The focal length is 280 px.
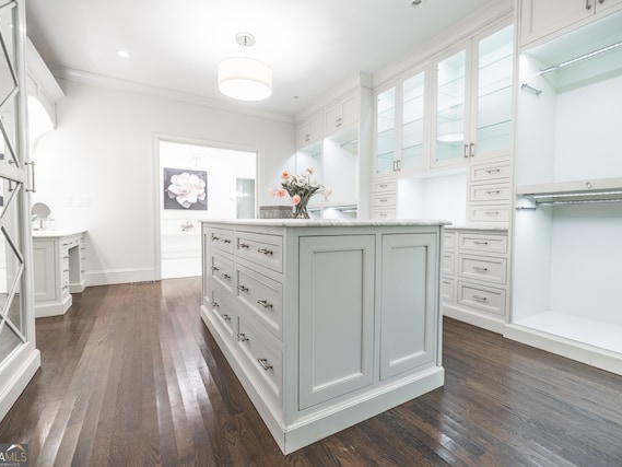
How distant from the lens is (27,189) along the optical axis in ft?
5.51

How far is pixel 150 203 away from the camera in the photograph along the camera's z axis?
4136 millimetres

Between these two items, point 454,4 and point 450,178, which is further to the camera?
point 450,178

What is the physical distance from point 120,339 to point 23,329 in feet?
1.97

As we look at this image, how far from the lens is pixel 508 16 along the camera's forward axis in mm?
2380

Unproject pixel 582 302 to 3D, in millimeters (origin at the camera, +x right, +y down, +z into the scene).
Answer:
(2206, 560, 2343)

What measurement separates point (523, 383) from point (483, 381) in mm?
210

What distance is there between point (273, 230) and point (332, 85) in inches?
143

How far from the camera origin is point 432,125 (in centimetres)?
296

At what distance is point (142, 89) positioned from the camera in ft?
13.1

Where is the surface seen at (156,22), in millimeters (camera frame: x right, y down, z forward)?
(-1465, -2004, 2690)

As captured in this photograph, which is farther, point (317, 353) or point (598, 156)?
point (598, 156)

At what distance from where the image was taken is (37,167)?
3.49 m

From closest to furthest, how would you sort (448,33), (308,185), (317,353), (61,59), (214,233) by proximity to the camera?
(317,353), (308,185), (214,233), (448,33), (61,59)

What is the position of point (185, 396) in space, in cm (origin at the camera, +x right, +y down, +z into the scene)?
(-64, 83, 145)

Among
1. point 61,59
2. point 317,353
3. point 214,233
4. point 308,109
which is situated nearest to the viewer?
point 317,353

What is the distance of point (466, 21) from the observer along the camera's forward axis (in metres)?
2.65

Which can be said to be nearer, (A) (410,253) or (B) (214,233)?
(A) (410,253)

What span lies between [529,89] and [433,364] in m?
2.22

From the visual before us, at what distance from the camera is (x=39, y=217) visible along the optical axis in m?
3.24

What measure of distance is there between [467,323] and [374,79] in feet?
10.3

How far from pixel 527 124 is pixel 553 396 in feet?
6.28

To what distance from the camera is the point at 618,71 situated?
2.10 metres
